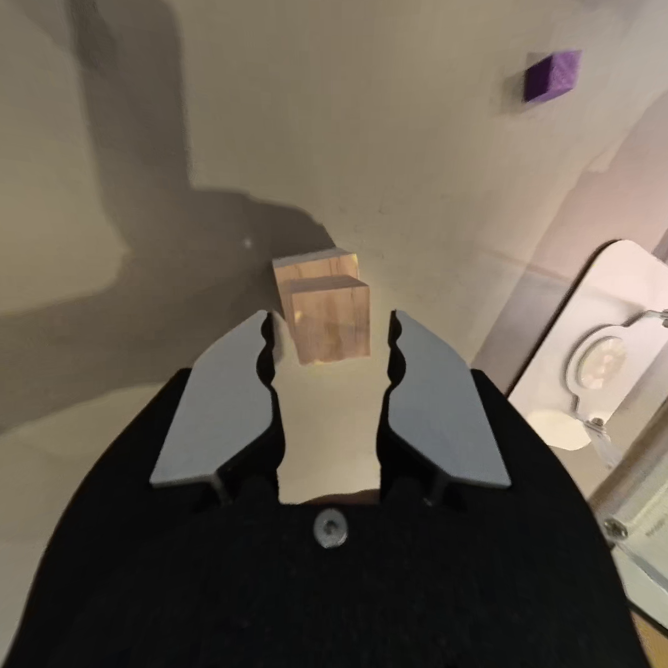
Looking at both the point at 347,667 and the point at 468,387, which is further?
the point at 468,387

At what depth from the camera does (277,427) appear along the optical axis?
0.07 m

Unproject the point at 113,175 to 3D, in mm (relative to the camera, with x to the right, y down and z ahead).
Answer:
(-134, -97, 170)

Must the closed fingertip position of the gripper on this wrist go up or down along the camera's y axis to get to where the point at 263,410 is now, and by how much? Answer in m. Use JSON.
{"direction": "down", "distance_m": 0.030}

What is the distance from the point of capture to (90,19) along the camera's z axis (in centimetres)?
14.6

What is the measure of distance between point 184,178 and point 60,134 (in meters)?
0.07

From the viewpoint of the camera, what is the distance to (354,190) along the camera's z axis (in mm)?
203

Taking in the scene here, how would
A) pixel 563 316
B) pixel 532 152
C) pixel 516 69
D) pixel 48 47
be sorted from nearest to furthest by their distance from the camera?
pixel 48 47
pixel 516 69
pixel 532 152
pixel 563 316

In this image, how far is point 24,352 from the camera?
192 millimetres

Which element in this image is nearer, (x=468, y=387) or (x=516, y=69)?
(x=468, y=387)

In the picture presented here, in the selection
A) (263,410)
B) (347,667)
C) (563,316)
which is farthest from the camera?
(563,316)

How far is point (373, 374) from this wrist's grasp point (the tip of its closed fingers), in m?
0.13

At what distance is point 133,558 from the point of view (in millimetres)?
48

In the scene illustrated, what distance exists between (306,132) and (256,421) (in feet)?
0.63

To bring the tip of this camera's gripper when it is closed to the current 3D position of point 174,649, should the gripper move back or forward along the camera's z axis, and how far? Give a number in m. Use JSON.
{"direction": "back", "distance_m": 0.106}

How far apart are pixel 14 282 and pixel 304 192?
0.640ft

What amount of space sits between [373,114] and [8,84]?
8.00 inches

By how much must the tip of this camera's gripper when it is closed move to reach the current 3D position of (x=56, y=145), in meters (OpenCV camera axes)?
(-0.158, -0.098, 0.017)

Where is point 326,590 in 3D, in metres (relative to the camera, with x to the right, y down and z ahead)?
(-0.001, 0.039, 0.042)

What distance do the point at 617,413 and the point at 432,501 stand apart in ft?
1.49

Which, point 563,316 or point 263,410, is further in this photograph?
point 563,316

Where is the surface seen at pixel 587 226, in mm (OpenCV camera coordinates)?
(232, -99, 257)

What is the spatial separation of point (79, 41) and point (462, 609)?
0.27m

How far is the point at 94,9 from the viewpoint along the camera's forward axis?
0.14m

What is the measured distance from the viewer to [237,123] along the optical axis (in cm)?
17.5

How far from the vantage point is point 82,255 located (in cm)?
18.1

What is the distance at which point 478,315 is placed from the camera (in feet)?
0.87
